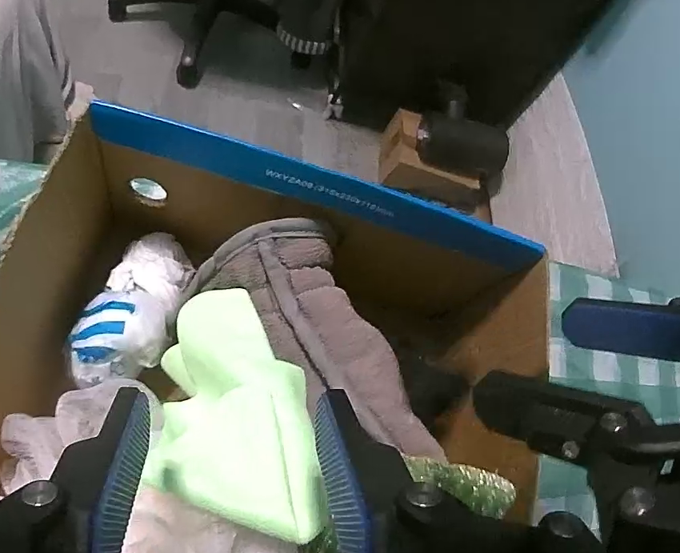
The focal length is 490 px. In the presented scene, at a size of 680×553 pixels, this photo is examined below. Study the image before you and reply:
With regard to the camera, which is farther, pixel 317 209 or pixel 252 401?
pixel 317 209

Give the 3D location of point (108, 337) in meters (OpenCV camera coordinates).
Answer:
(-0.102, 0.028, 0.200)

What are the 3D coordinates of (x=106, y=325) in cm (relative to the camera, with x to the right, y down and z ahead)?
(-10.4, 2.3, 20.3)

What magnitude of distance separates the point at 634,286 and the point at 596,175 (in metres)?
0.607

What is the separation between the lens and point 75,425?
16.4cm

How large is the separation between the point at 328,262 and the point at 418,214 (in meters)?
0.048

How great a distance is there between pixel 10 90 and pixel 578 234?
3.844ft

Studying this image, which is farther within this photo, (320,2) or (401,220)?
(320,2)

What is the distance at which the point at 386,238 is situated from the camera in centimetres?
23.6

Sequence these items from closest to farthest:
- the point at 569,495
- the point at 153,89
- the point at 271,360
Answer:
1. the point at 271,360
2. the point at 569,495
3. the point at 153,89

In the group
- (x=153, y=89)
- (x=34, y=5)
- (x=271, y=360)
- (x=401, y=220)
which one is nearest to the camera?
(x=271, y=360)

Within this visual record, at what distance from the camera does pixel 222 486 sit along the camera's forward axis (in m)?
0.147

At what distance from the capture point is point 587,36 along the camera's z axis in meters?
0.912

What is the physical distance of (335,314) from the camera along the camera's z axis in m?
0.218

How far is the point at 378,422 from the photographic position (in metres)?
0.205

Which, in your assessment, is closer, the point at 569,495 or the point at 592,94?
the point at 569,495

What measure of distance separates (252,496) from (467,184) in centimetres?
116.2

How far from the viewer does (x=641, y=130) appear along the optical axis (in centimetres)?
79.1

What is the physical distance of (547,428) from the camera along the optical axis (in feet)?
0.372

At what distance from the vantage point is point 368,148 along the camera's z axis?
127.1cm

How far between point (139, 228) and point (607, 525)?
0.264 meters

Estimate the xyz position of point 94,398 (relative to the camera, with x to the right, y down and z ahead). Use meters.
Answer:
(-0.098, 0.051, 0.178)

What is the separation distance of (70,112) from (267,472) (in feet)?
3.808
